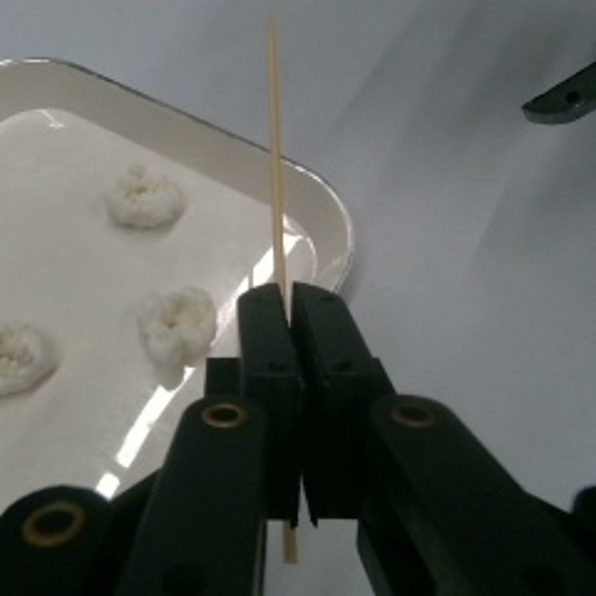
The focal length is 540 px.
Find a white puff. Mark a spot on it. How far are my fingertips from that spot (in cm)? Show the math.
Where the fingertips would meet: pixel (274, 334), depth ≈ 11.4 cm
White puff: pixel (145, 199), depth ≈ 17.5 cm
Forward = object depth - fingertip depth = 17.5 - 11.4 = 6.1 cm
Right of the fingertips ≈ -3.7 cm
Down from the fingertips ≈ -3.9 cm
Straight-line distance = √(forward² + right² + down²) = √(6.1² + (-3.7)² + (-3.9)²) = 8.1 cm
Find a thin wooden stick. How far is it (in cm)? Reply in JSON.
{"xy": [269, 28], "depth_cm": 22.9}
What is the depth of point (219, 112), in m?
0.212
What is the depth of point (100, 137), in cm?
20.1
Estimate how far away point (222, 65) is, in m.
0.224
